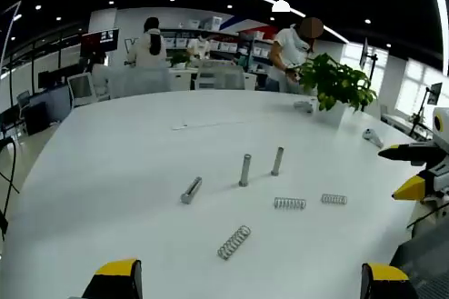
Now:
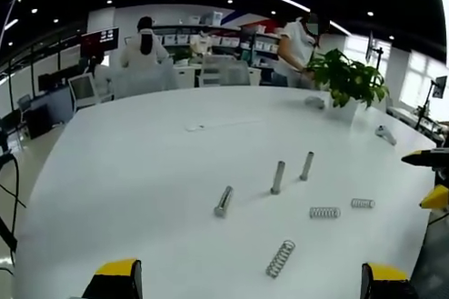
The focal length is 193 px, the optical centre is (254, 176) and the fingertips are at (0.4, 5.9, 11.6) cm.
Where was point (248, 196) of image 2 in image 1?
[217, 187]
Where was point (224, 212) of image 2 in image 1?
[189, 199]
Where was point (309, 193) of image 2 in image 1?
[278, 186]
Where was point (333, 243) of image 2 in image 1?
[294, 232]
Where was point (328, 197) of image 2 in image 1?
[297, 191]
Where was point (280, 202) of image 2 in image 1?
[246, 193]
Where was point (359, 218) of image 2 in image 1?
[328, 212]
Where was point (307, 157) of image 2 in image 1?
[277, 152]
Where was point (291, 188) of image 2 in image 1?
[260, 182]
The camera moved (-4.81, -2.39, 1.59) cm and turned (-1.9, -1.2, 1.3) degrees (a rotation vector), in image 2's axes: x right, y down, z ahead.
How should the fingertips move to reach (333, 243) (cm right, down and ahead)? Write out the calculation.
Match in image 1: (294, 232)
Lens distortion: too large to triangulate
Depth ≈ 25.0 cm
Right of the camera ≈ 11.3 cm
Down from the camera ≈ 9.5 cm
Offset = (right, down, depth) − fingertips = (11.3, 9.5, 25.0) − (0.4, 5.9, 11.6) = (10.9, 3.6, 13.4) cm
If I closed now, would that point be between the fingertips? no
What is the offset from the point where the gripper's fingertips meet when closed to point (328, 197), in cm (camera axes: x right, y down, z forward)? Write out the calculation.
Match in image 1: (297, 191)
Lens distortion: too large to triangulate
Depth ≈ 33.6 cm
Right of the camera ≈ 13.6 cm
Down from the camera ≈ 3.8 cm
Offset = (right, down, depth) − fingertips = (13.6, 3.8, 33.6) − (0.4, 5.9, 11.6) = (13.2, -2.1, 22.0) cm
If I closed now, would that point be between the fingertips? no
